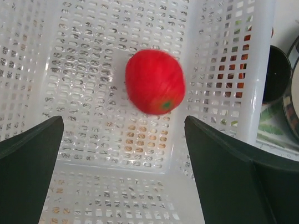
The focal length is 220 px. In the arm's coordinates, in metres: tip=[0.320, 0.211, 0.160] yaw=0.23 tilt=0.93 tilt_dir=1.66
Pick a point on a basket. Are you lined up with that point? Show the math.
Basket: pixel (19, 69)
Going straight down, the gripper lands at: (104, 111)
Gap right in the picture: about -0.096 m
Gap up in the picture: about 0.048 m
Picture right, in the arm's axes = (cos(yaw), sin(yaw)) = (cos(0.23), sin(0.23)) = (0.974, 0.228)
Picture up, in the arm's axes = (-sin(yaw), cos(yaw)) = (-0.228, 0.974)
Move = gap right * picture right + gap up * picture up = -0.096 * (0.974, 0.228) + 0.048 * (-0.228, 0.974) = (-0.104, 0.025) m
New position = tip + move = (0.320, 0.211) + (-0.104, 0.025) = (0.216, 0.236) m
Length of the move = sqrt((-0.104)^2 + 0.025^2) = 0.107 m
Lined up (within 0.02 m)? 0.107 >= 0.02, so no
